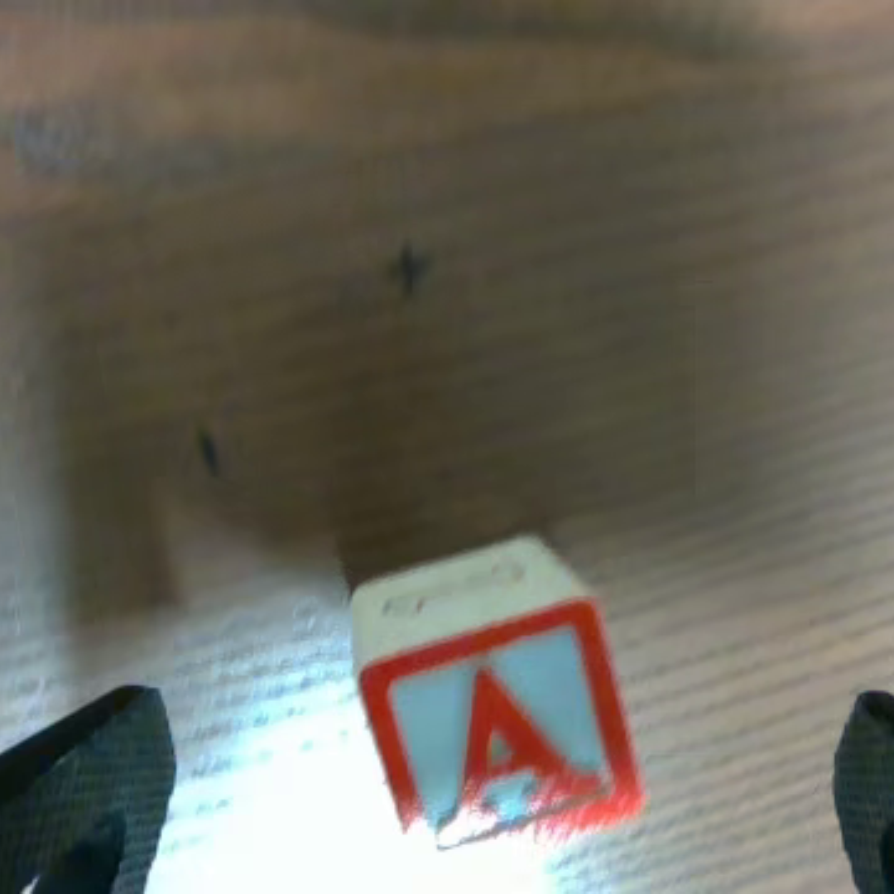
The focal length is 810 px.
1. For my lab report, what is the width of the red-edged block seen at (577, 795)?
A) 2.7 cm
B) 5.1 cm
A) 2.7 cm
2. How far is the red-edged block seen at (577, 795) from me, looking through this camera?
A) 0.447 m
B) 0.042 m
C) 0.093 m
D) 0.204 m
C) 0.093 m
